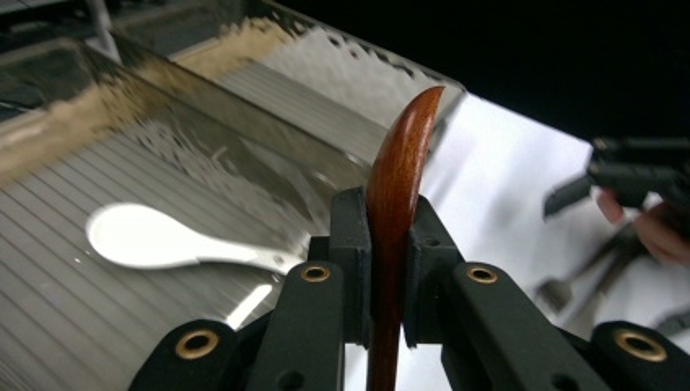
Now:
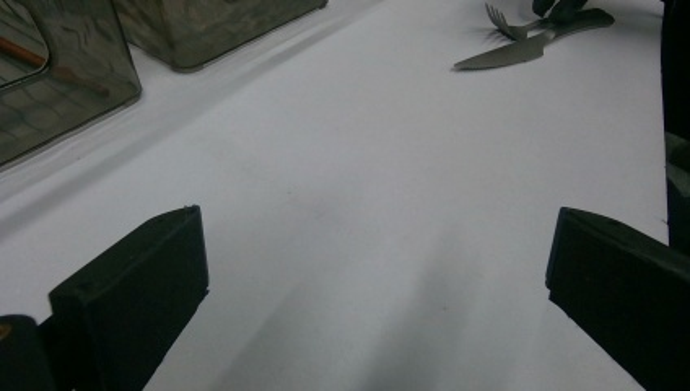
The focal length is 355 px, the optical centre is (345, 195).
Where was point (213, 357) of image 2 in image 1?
out of view
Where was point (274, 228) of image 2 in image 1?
out of view
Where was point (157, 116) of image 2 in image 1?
out of view
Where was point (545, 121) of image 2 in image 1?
out of view
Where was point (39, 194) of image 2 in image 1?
out of view
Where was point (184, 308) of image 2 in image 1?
on the gripper
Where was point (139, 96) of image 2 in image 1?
out of view
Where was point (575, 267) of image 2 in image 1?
on the gripper
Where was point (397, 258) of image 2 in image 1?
out of view
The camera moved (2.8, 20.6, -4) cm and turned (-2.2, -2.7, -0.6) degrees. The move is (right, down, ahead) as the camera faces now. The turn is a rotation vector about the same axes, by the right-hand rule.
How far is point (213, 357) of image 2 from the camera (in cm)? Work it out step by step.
Same point in image 1: out of view, so can't triangulate
Depth by eye: about 11.4 cm
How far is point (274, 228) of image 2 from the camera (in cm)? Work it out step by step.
Same point in image 1: out of view, so can't triangulate
Depth by eye: about 14.8 cm
